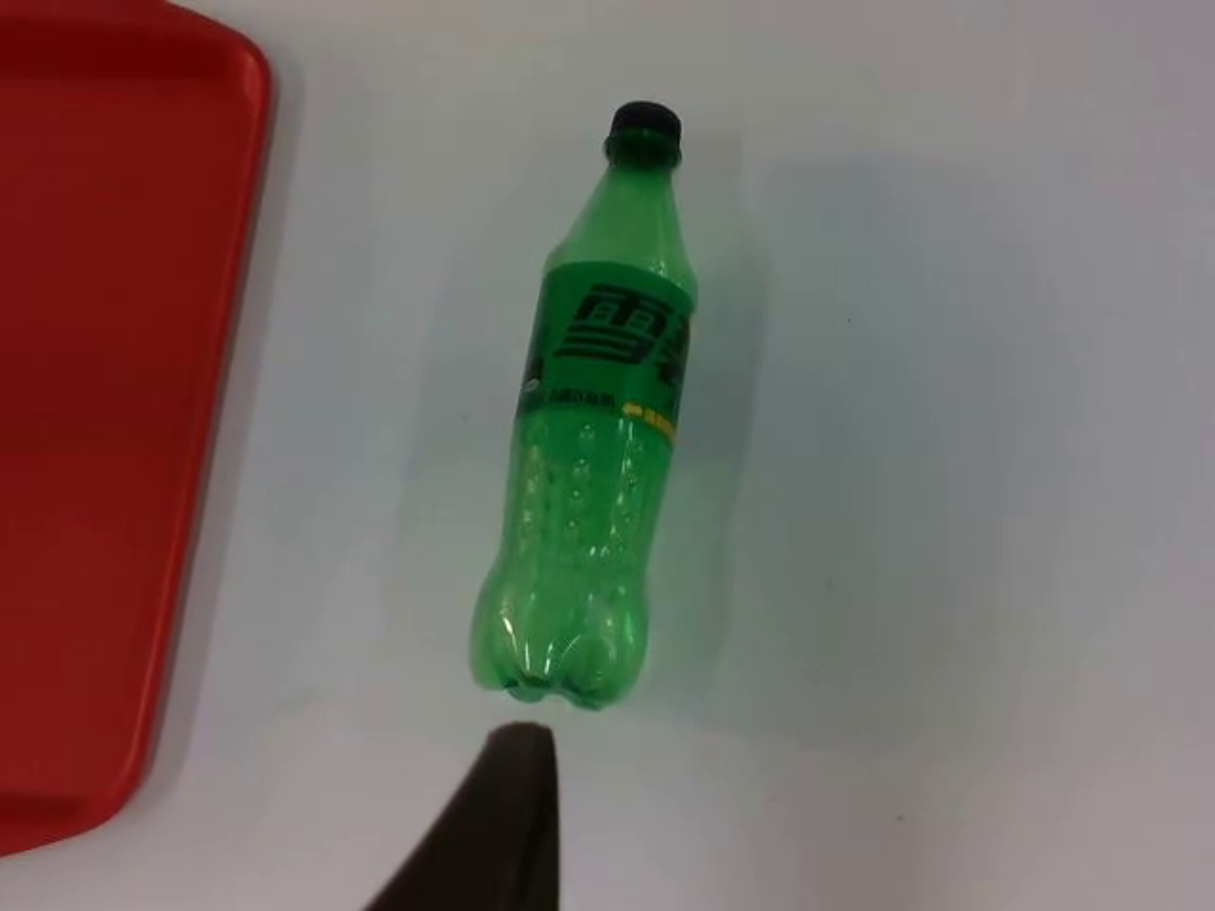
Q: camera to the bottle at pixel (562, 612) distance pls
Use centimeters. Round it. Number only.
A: 39
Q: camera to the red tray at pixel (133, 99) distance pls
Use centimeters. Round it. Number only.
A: 54
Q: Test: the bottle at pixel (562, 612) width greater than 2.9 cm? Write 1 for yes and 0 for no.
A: 1
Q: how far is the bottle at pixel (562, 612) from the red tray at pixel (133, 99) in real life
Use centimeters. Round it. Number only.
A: 33
